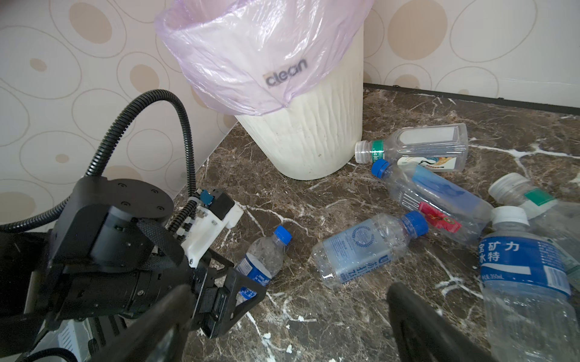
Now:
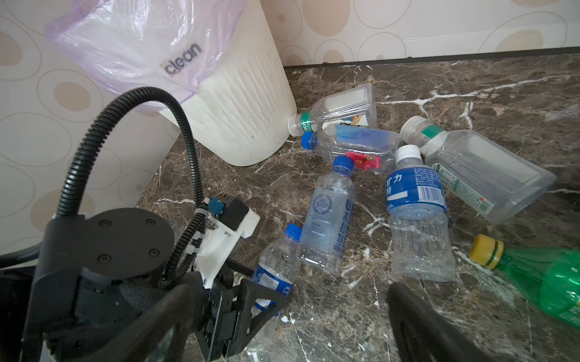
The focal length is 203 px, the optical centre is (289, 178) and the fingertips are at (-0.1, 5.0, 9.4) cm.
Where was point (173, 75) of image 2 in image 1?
[271, 87]
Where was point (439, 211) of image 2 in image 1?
[567, 303]
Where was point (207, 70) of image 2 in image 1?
[307, 87]
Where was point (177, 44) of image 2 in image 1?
[290, 58]
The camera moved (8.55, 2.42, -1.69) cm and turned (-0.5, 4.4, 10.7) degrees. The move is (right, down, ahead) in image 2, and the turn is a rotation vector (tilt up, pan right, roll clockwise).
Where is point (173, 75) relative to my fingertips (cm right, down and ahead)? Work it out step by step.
Match in image 1: (271, 87)
Lens distortion: small
Corrected for the turn = (271, 87) rotated by (0.5, -4.4, -10.7) degrees = (238, 90)
Parallax in x = 238 - 173 = 65 px
Pixels from centre = 238 - 289 = -51 px
Depth = (focal length * move right - pixels from centre * move ahead) / parallax = (203 * 8.55 - (-51) * (-1.69)) / 65 = (1735.65 - 86.19) / 65 = 1649.46 / 65 = 25.4 cm
Right of the camera ≈ -14.6 cm
Down from the camera ≈ -12.1 cm
From the fingertips = (right, down, depth) - fingertips = (-14.6, -12.1, 25.4) - (-0.1, 5.0, 9.4) = (-14.5, -17.1, 16.0) cm
Between the fingers? no
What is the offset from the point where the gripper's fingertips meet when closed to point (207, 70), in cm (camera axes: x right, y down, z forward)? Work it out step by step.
Match in image 1: (307, 87)
Lens distortion: small
Corrected for the turn = (307, 87) rotated by (0.5, -4.4, -10.7) degrees = (274, 85)
Parallax in x = 274 - 207 = 67 px
Pixels from centre = 274 - 289 = -15 px
Depth = (focal length * move right - pixels from centre * move ahead) / parallax = (203 * 8.55 - (-15) * (-1.69)) / 67 = (1735.65 - 25.35) / 67 = 1710.3 / 67 = 25.5 cm
Right of the camera ≈ -10.4 cm
Down from the camera ≈ -12.8 cm
From the fingertips = (right, down, depth) - fingertips = (-10.4, -12.8, 25.5) - (-0.1, 5.0, 9.4) = (-10.3, -17.8, 16.1) cm
Between the fingers? no
